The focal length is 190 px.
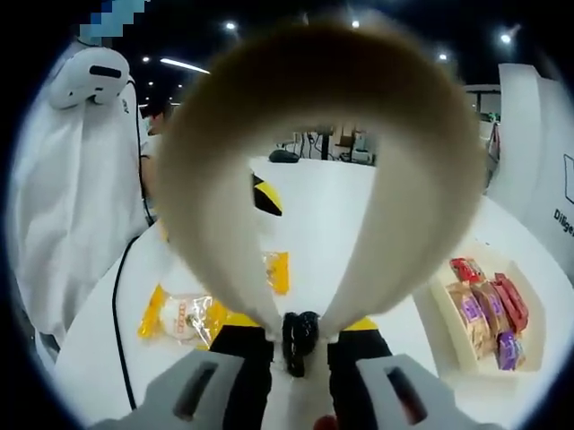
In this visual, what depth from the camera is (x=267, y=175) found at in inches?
17.60

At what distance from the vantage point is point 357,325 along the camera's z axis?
0.269ft

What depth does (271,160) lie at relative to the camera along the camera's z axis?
578 millimetres

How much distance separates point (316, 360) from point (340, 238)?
15.3 centimetres

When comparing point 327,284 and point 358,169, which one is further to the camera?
point 358,169

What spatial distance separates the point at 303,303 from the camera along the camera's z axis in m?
0.15

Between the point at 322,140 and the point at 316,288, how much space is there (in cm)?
89.0

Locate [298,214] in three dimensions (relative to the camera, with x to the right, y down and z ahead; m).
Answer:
(0.002, -0.012, 0.279)

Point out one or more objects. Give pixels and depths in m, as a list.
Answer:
- table (314, 193): 0.358 m

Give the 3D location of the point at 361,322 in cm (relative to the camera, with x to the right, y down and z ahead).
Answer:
(3.4, 5.2, 8.4)

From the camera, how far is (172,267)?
163 millimetres

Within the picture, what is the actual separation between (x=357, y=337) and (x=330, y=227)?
0.615 ft

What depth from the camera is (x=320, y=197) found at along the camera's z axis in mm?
340

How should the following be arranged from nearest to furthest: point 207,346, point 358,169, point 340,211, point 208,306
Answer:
point 207,346 < point 208,306 < point 340,211 < point 358,169

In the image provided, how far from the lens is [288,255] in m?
0.20

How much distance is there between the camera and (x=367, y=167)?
618 millimetres

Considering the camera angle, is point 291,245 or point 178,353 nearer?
point 178,353

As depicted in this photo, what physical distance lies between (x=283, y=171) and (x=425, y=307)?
43.4 centimetres
